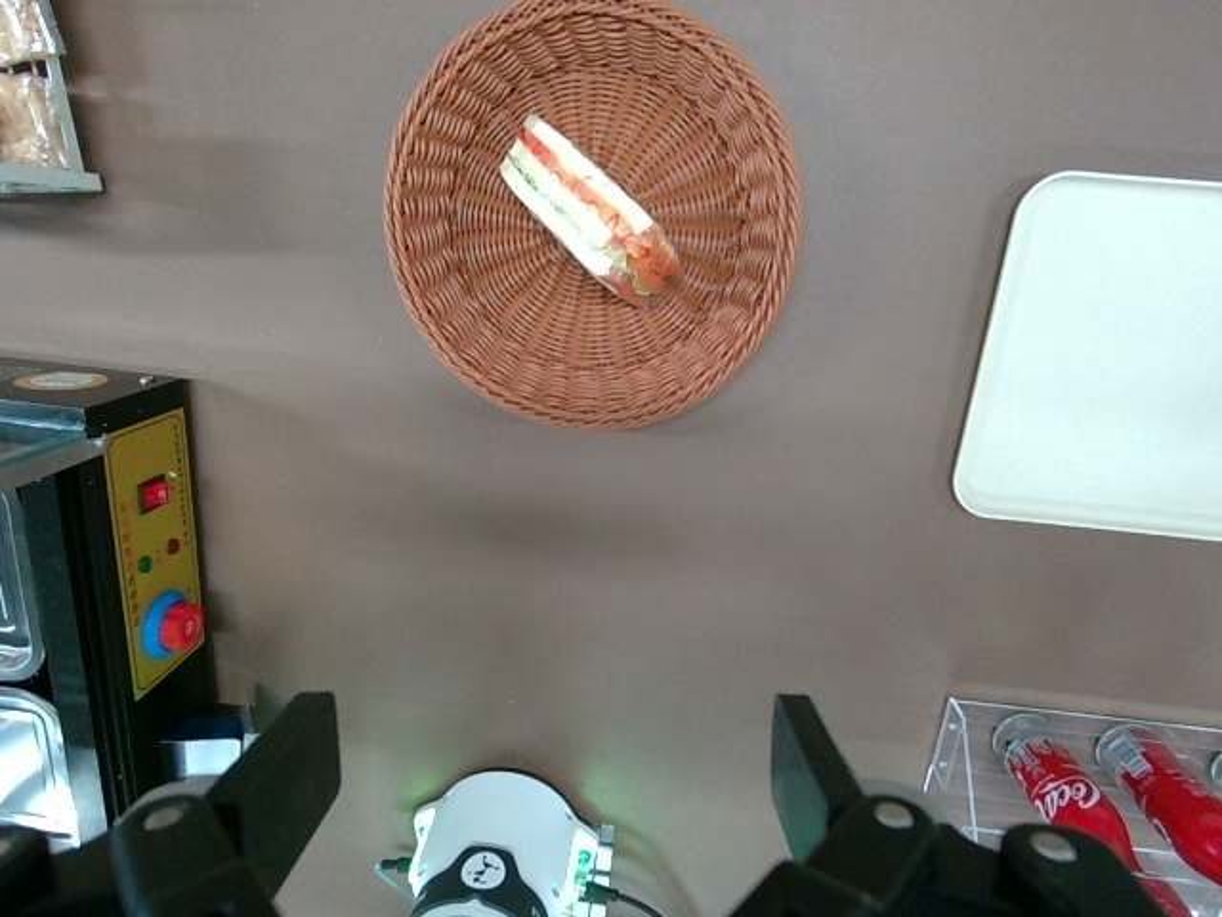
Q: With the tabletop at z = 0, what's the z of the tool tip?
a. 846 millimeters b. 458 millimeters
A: b. 458 millimeters
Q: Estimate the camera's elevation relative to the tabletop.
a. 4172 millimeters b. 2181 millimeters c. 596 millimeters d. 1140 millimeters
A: c. 596 millimeters
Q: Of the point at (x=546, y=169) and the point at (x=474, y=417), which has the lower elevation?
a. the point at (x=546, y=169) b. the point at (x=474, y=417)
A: b. the point at (x=474, y=417)
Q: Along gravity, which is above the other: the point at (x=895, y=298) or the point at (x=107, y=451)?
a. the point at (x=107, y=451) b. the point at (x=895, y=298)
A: a. the point at (x=107, y=451)
